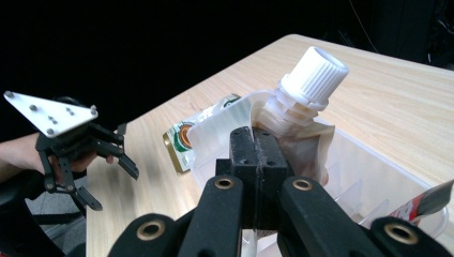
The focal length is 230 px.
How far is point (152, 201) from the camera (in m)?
0.35
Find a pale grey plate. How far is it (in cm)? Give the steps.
Location: (50, 114)
Edge pixels: (45, 134), (51, 100)
Span in the image = √((51 - 45)² + (134 - 100)²) = 35 px
Actual span ≈ 4.2 cm
Distance from the camera = focal length · actual span / span in the image = 230 · 4.2 / 35 = 27.6 cm
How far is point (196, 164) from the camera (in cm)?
32.0
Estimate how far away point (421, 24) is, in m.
1.11
